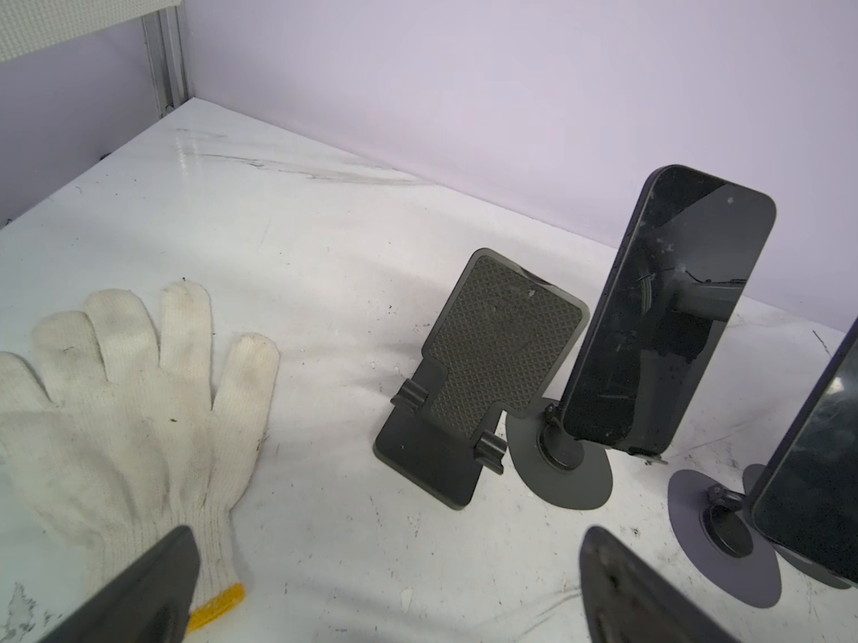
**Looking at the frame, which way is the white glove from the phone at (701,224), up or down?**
down

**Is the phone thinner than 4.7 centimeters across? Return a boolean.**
false

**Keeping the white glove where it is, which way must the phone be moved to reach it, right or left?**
left

